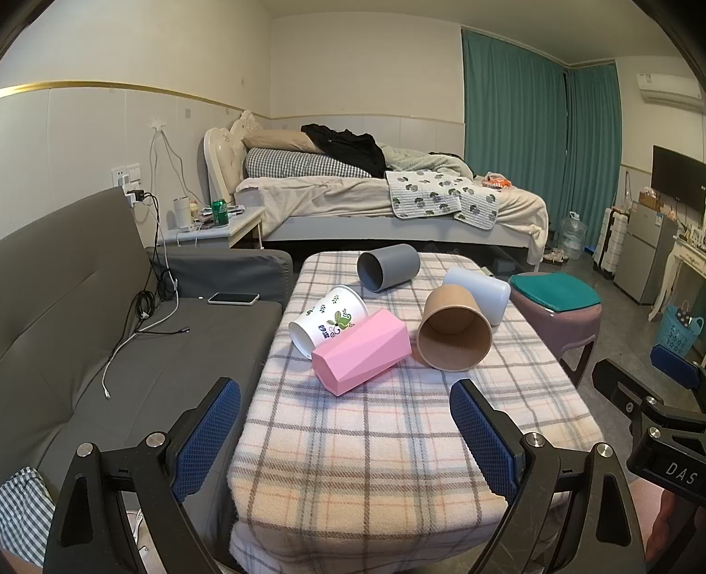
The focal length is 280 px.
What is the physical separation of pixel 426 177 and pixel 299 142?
83.5cm

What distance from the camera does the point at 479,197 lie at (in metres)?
1.464

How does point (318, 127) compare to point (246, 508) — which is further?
point (318, 127)

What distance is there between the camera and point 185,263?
0.833 m

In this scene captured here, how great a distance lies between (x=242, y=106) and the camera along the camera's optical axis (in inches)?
69.93

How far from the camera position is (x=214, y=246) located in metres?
1.036

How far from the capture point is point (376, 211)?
1.520 m

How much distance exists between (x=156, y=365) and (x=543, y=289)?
0.986 metres

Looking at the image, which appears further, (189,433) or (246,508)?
(246,508)

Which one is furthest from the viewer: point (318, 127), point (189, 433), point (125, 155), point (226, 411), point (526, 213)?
point (318, 127)

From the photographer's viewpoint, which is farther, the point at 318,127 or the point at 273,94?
the point at 273,94

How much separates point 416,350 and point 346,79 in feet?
9.784

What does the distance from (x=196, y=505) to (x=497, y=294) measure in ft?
1.795

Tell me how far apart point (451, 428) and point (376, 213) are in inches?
54.84

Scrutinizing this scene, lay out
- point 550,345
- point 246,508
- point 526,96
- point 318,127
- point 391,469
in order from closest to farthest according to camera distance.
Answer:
point 246,508
point 391,469
point 550,345
point 318,127
point 526,96

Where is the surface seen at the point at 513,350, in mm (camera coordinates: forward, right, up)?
(338, 223, -85)

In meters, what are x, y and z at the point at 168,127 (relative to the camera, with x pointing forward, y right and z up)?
(0.964, -0.857, 0.775)

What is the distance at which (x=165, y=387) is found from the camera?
0.501 metres

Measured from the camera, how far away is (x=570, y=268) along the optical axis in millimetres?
2013

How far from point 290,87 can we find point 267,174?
1.583 meters

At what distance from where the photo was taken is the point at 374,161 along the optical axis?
1648mm

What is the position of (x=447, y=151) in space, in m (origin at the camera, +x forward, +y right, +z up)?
(2.689, 1.028, 1.473)

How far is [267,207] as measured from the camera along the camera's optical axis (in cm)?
149.4
